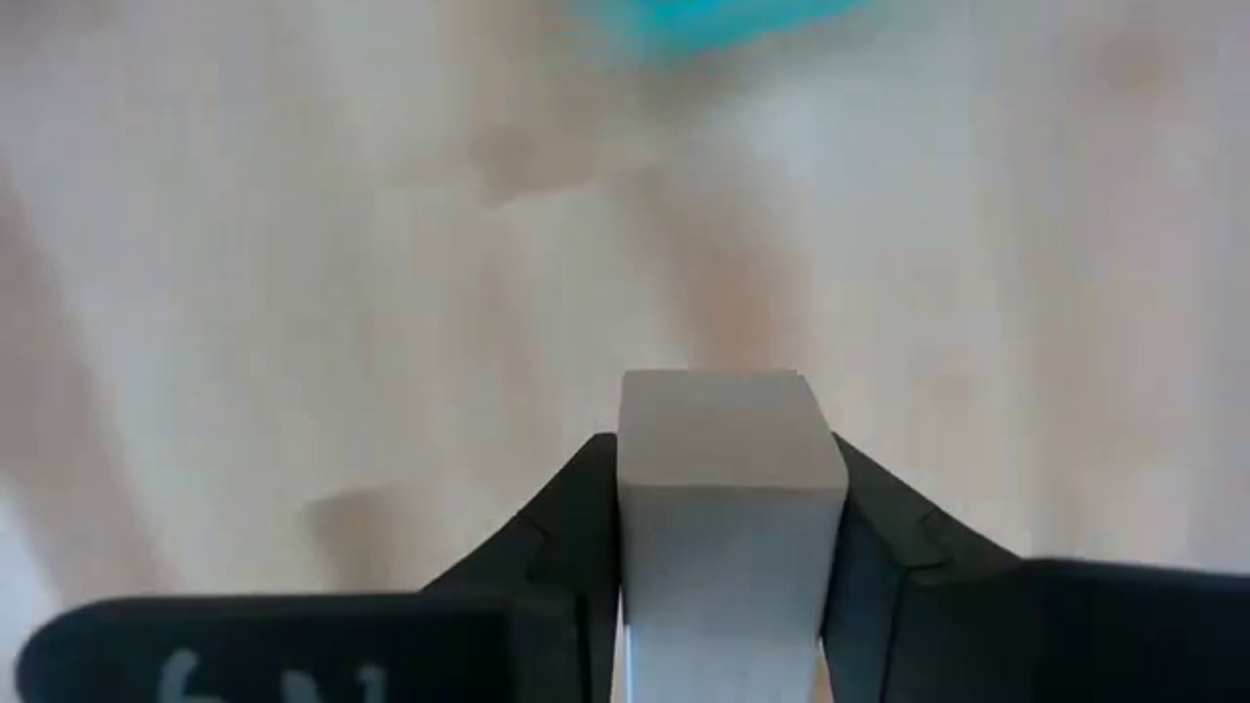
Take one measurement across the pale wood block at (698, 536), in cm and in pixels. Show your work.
Real size ≈ 2.6 cm
Endpoints: (622, 536), (836, 536)
Size in pixels = 836 - 622 = 214 px
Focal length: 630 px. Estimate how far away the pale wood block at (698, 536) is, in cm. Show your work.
Depth = focal length × real size / size in pixels = 630 × 2.6 / 214 = 7.7 cm
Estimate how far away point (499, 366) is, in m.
0.20
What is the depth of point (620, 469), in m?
0.08
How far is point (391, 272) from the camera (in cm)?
19.4
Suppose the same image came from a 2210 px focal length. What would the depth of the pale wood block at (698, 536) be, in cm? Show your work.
Depth = focal length × real size / size in pixels = 2210 × 2.6 / 214 = 26.9 cm
